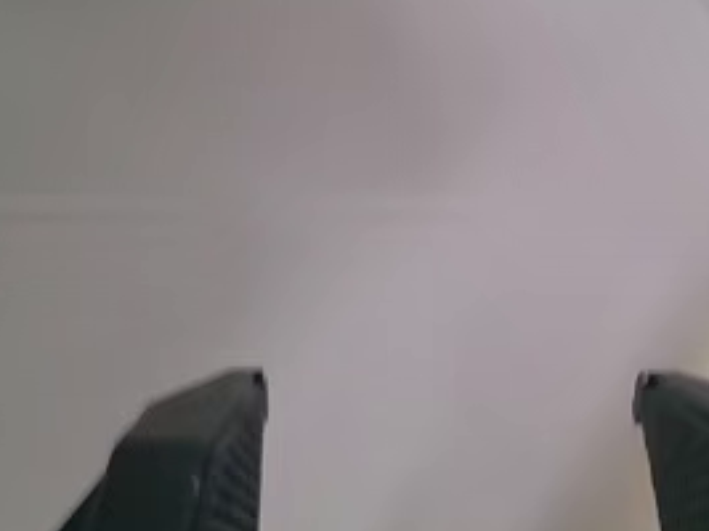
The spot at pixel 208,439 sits 7.6 cm from the camera.
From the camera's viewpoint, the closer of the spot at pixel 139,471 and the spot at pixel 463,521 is the spot at pixel 139,471.
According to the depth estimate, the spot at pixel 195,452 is 7.4 cm from the camera.
